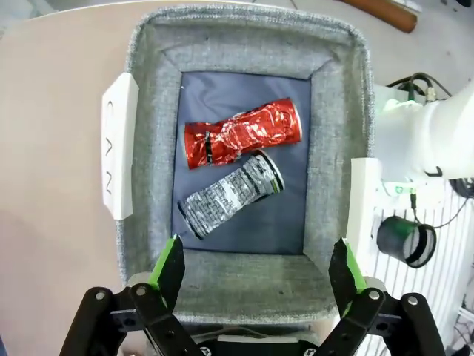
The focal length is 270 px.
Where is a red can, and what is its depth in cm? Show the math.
Location: (242, 133)
Endpoints: (186, 149), (299, 118)
Size in pixels = sqrt((299 - 186)^2 + (149 - 118)^2) = 117 px
Physical size ≈ 12.3 cm
Distance = focal length * physical size / size in pixels = 270 * 12.3 / 117 = 28.4 cm
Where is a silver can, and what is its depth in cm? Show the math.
Location: (231, 194)
Endpoints: (186, 222), (276, 167)
Size in pixels = sqrt((276 - 186)^2 + (222 - 167)^2) = 105 px
Physical size ≈ 10.8 cm
Distance = focal length * physical size / size in pixels = 270 * 10.8 / 105 = 27.8 cm
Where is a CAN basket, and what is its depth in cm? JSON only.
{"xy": [149, 148], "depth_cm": 28.3}
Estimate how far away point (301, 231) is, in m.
0.315
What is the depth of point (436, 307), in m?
0.487
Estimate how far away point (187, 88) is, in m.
0.305
